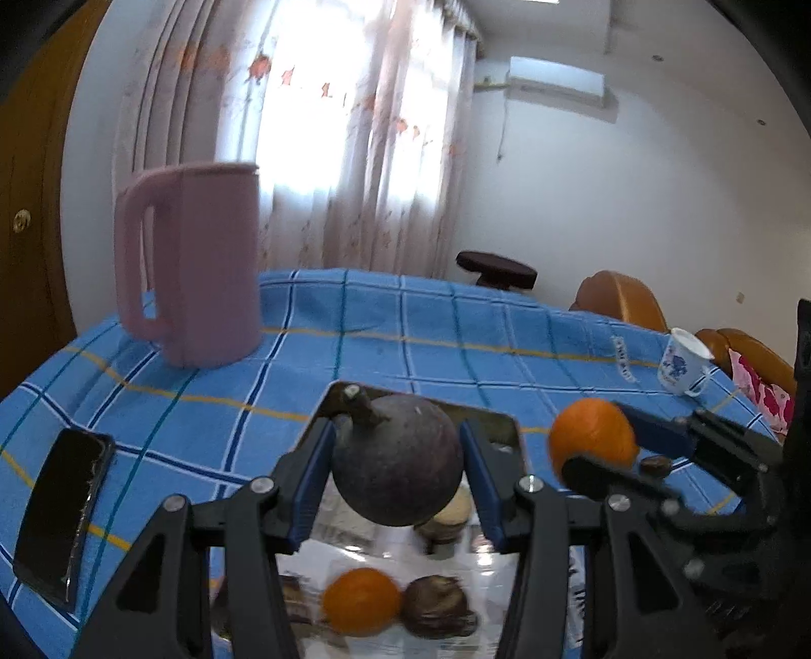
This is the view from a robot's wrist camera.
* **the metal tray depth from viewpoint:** 22.7 cm.
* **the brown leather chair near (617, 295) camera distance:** 121.4 cm.
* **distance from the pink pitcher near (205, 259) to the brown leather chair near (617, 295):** 159.7 cm.
